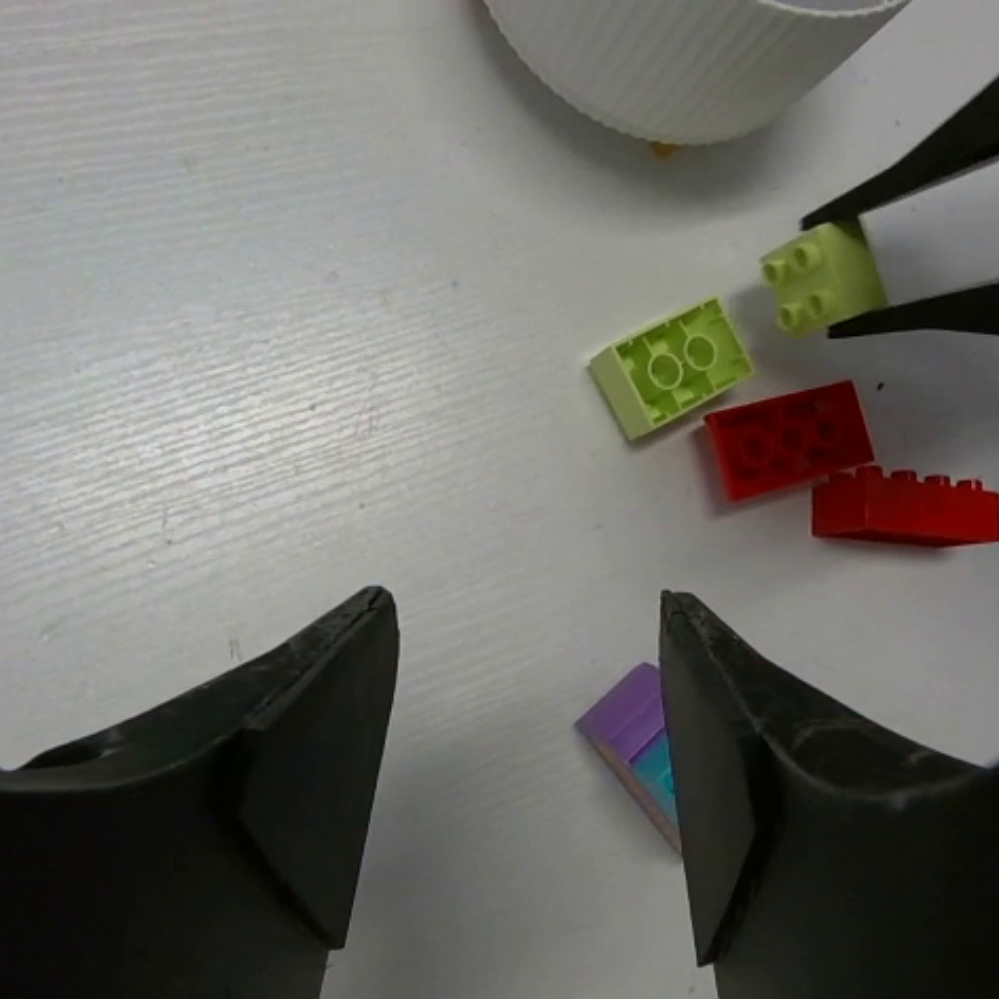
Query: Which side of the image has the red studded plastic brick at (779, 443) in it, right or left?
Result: right
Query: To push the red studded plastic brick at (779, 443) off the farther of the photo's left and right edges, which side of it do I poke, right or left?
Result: right
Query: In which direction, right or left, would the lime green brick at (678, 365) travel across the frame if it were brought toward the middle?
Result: left
